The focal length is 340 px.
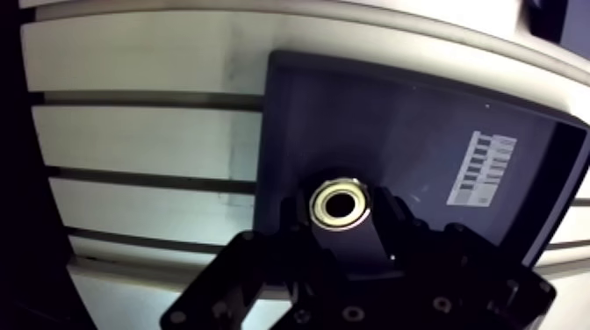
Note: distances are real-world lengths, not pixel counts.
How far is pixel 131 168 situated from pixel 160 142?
2.6 cm

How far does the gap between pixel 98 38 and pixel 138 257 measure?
5.89 inches

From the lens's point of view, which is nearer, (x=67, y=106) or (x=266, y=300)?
(x=67, y=106)

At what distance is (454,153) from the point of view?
173 mm

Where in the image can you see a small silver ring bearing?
(341,204)

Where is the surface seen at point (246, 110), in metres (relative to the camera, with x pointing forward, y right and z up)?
(0.168, -0.018, 0.029)

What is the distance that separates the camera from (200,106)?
0.167 metres

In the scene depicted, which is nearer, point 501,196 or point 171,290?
point 501,196

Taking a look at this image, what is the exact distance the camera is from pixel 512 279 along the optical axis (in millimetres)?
94

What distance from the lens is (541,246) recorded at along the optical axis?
18.5 centimetres

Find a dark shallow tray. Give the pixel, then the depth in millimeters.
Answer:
(413,132), 167 millimeters

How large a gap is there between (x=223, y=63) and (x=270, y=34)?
0.026 meters

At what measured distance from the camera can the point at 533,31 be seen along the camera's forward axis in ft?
0.457

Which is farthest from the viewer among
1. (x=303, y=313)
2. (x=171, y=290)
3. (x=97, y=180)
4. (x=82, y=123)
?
(x=171, y=290)

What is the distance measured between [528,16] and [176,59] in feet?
0.635

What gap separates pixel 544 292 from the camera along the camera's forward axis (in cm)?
8.4

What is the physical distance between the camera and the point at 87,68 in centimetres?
15.1

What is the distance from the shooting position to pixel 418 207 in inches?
7.52

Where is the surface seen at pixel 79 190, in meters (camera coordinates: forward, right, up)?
(0.189, -0.131, -0.014)
